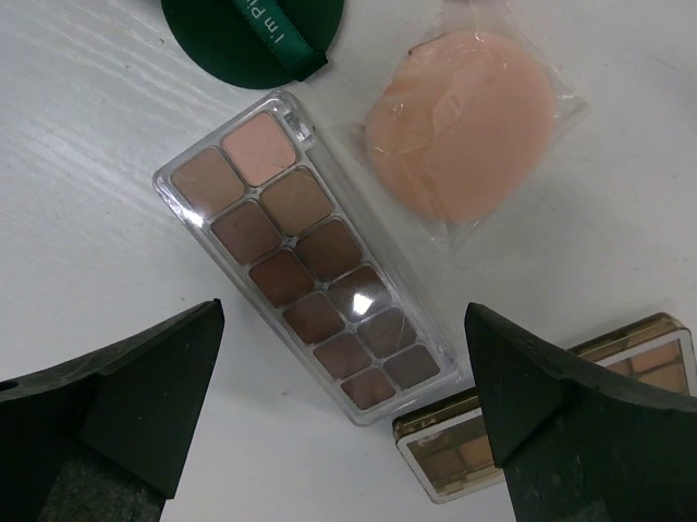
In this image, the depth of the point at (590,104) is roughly fourteen centimetres.
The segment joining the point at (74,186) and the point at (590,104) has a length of seventeen centimetres.
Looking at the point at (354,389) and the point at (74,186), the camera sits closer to the point at (74,186).
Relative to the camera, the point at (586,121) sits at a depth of fourteen centimetres.
